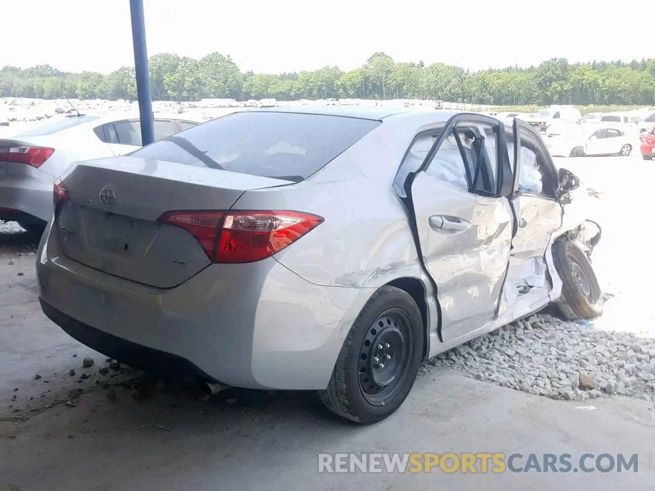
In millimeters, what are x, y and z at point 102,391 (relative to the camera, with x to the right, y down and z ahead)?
(-1272, 825, 3434)

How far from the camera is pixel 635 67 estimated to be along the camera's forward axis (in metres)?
17.8

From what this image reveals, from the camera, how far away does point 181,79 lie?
974cm

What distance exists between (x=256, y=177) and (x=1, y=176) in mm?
4782

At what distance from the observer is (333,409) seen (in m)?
3.01

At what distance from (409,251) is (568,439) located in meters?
1.25

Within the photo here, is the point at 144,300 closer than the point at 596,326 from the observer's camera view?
Yes

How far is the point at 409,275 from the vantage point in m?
3.08

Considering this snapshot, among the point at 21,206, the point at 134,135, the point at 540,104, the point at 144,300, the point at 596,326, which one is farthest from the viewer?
the point at 540,104

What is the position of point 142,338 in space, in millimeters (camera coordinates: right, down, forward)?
(-797, 401, 2613)

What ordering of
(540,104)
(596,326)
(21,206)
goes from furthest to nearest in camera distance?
(540,104)
(21,206)
(596,326)

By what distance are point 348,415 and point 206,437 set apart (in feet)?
2.33

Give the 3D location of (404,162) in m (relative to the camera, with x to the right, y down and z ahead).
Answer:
(0.41, -0.44, 3.23)

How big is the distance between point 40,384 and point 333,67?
7501 millimetres

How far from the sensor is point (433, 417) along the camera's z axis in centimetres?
326

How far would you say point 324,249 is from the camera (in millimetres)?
2650

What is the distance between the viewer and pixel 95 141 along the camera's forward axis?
701cm

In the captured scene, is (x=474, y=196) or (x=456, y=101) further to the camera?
(x=456, y=101)

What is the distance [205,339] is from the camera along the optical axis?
251 cm

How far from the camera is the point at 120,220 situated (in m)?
2.76

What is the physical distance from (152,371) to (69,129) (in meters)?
5.12

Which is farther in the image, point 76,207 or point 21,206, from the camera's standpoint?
point 21,206

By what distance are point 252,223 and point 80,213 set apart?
101 cm
